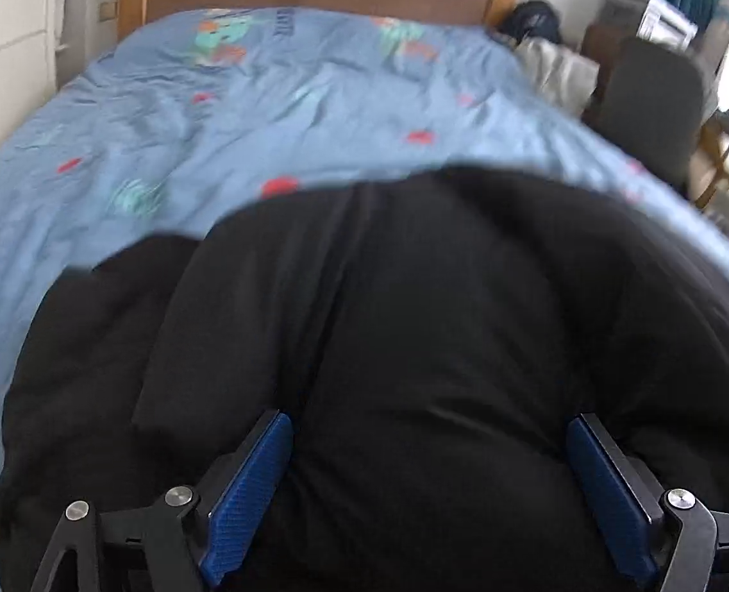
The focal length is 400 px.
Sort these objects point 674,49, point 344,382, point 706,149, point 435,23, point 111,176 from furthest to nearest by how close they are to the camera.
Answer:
point 435,23, point 706,149, point 674,49, point 111,176, point 344,382

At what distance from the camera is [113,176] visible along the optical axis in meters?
0.389

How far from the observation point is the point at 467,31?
1.192m

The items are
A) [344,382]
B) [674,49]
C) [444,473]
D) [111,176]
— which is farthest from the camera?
[674,49]

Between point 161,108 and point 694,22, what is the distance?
2.246m

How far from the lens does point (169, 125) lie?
1.689 feet

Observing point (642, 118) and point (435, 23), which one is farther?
point (435, 23)

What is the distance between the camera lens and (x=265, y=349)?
12.1 cm

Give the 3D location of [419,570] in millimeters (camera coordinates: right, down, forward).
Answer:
(11, 65, 76)

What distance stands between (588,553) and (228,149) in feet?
1.602

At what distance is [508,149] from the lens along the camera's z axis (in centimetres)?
56.5

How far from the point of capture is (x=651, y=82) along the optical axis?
0.891 metres

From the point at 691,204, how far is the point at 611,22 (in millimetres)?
971

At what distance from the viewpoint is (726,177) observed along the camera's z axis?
0.902 m

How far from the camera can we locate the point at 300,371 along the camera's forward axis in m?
0.120

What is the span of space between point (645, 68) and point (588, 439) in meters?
1.403

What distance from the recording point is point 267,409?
0.112 metres

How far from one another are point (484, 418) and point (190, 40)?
48.12 inches

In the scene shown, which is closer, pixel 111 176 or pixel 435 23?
pixel 111 176

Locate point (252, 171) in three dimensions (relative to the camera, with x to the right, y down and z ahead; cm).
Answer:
(-12.6, -13.5, 40.5)

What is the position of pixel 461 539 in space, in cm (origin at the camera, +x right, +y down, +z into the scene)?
(2.1, 5.7, 7.7)

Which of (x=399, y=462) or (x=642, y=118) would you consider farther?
(x=642, y=118)

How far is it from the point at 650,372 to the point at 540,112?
0.927 meters
